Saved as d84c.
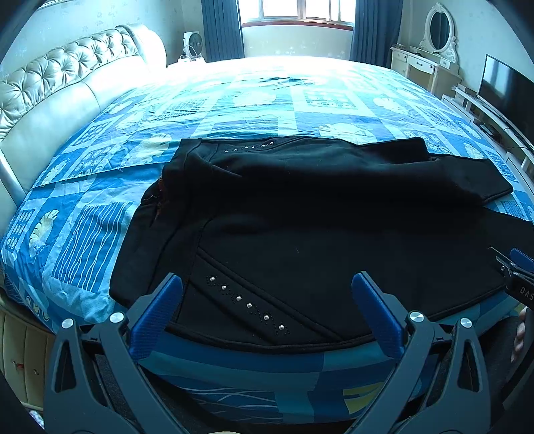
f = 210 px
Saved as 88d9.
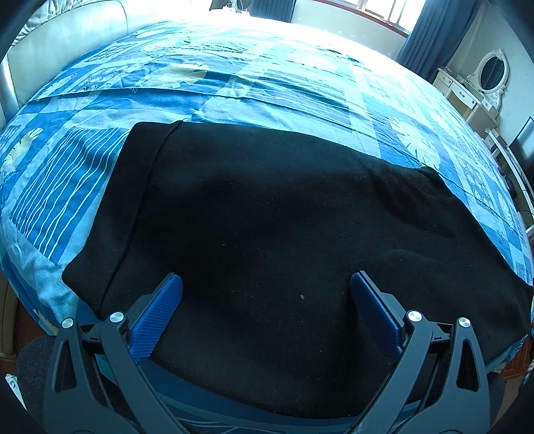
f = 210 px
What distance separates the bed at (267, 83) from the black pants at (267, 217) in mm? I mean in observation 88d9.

About 242 millimeters, straight-line.

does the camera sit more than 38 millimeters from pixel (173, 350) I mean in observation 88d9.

yes

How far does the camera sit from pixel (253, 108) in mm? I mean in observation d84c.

Pixel (253, 108) sits about 466 millimeters away.

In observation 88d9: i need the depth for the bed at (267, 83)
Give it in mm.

The depth is 262 millimeters.

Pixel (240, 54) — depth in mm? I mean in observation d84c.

Roughly 2218 millimeters from the viewpoint.

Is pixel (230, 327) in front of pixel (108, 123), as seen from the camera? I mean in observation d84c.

yes

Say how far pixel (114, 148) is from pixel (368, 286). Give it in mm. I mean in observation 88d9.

Straight line: 232 millimeters.

